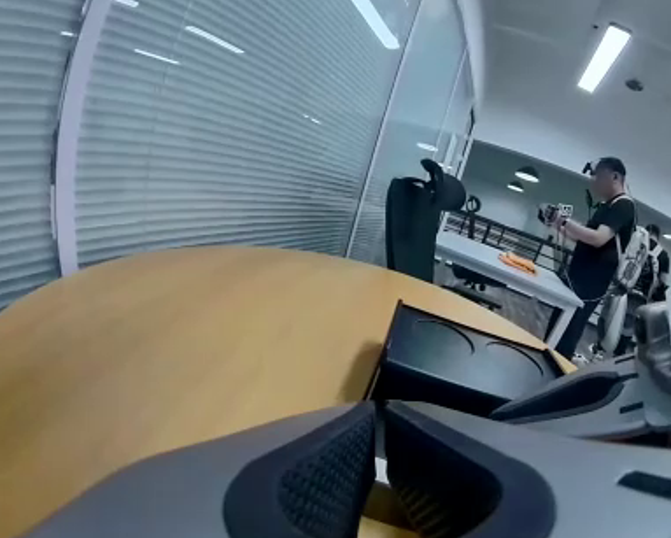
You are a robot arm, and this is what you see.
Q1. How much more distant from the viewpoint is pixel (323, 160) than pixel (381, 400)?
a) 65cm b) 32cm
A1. a) 65cm

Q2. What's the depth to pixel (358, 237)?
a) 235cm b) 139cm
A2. b) 139cm

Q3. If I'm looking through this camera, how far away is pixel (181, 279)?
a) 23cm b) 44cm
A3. b) 44cm

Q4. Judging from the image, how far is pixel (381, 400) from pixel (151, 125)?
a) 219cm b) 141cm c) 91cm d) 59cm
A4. d) 59cm

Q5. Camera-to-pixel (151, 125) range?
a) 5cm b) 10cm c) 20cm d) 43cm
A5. d) 43cm

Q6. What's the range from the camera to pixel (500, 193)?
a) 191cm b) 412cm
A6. b) 412cm

